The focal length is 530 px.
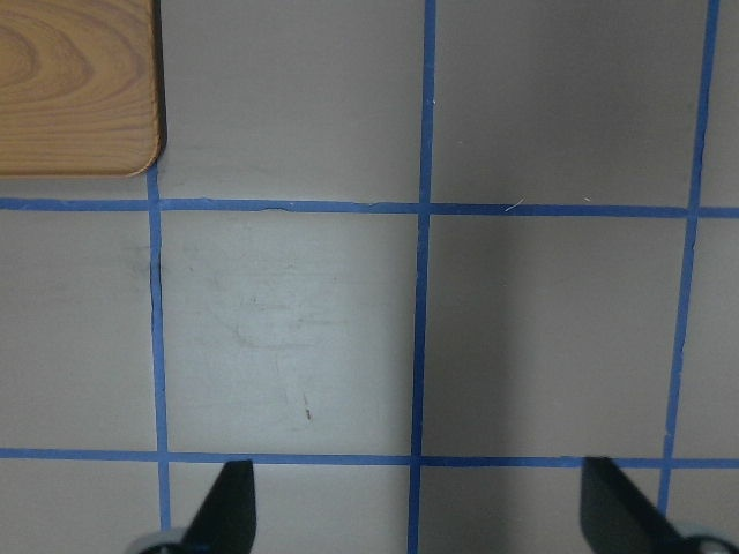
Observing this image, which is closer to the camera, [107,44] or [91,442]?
[107,44]

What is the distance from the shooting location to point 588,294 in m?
0.48

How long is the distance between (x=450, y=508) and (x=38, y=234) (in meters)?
0.46

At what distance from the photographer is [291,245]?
0.48 metres

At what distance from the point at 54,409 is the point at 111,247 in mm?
165

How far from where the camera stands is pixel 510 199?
18.62 inches

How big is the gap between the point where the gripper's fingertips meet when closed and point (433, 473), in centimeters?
37.4

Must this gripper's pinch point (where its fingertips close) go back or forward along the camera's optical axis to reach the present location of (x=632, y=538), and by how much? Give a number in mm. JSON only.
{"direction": "back", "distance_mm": 44}

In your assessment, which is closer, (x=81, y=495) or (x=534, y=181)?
(x=534, y=181)

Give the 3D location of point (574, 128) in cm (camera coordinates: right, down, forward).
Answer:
(17.4, -12.8, 46.5)

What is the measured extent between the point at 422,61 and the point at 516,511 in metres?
0.43

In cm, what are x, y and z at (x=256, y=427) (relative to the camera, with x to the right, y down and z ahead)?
(-11.0, 14.2, 50.1)

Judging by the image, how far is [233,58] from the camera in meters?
0.46

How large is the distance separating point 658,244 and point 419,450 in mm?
289

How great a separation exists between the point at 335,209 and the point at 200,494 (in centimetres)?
30.1

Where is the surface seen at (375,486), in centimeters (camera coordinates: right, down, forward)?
(0.1, 20.1, 51.0)

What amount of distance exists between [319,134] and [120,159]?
17.4 centimetres

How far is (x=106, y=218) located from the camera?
0.47 meters

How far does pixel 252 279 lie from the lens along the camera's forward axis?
482 mm

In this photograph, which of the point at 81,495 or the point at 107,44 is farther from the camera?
the point at 81,495

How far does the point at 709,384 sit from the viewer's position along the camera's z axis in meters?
0.50

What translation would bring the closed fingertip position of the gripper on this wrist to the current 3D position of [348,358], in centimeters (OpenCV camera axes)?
(-3.6, 1.7, 33.2)

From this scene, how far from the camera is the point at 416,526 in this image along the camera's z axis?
51.6cm

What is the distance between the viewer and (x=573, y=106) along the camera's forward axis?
462 millimetres

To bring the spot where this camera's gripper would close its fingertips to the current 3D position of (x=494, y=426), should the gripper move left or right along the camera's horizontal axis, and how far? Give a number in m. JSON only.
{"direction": "right", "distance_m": 0.101}
